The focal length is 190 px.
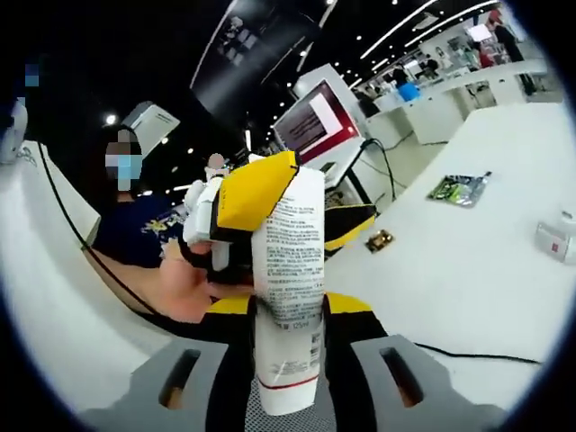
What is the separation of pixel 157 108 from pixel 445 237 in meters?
2.75

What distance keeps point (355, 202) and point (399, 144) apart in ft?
7.15

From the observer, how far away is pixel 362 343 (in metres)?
0.05

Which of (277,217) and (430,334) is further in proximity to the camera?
(430,334)

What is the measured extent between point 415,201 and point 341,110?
353mm

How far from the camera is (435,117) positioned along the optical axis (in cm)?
181.7

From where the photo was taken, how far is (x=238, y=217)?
8.6 cm

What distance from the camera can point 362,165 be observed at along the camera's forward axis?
192.8cm

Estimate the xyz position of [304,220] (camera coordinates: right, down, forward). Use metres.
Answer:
(0.009, 0.005, 0.107)

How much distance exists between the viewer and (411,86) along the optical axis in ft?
6.41

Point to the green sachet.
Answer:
(457, 190)

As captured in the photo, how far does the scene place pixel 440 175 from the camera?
422mm

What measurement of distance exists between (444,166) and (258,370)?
0.66m

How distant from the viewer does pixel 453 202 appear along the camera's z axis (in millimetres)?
317

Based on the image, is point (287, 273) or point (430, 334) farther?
point (430, 334)

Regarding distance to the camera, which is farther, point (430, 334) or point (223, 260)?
point (430, 334)

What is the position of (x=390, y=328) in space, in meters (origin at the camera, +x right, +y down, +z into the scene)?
(0.153, 0.176, 0.220)

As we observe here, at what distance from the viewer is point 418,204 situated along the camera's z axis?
1.351 ft
